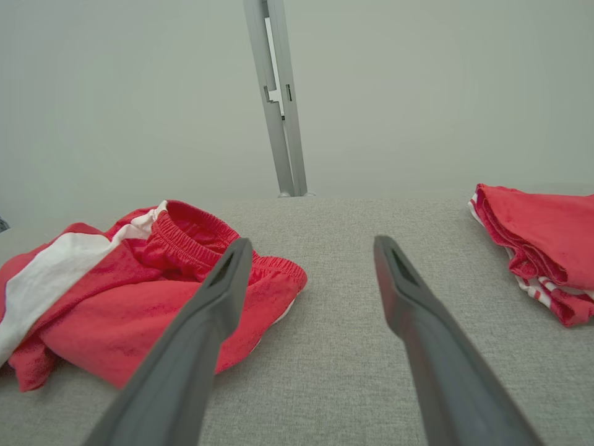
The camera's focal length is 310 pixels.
The range from the camera to the surface at (288,166) is 0.784 m.
The range offset of the surface at (268,136) beyond the surface at (420,85) is 0.123 m.
Measured in 3D, the distance from the surface at (288,166) to the surface at (427,181) is 0.343 m.
The distance from the camera to the surface at (532,171) is 0.678 m.
The straight-line distance between the surface at (93,330) and the surface at (420,85) is 0.683 m.
Given the surface at (427,181) and the surface at (171,243), the farther one from the lens is the surface at (427,181).
The distance from the camera to the surface at (93,330) comes out to 0.209 m.
